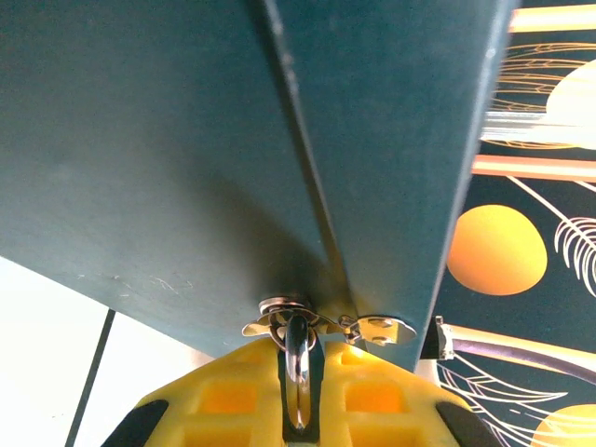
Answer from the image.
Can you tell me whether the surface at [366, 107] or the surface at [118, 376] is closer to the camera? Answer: surface at [366, 107]
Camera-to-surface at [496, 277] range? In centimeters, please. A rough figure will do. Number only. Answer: 68
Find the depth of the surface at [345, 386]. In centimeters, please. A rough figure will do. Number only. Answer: 7
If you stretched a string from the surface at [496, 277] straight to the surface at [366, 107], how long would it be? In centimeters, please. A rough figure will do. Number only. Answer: 75
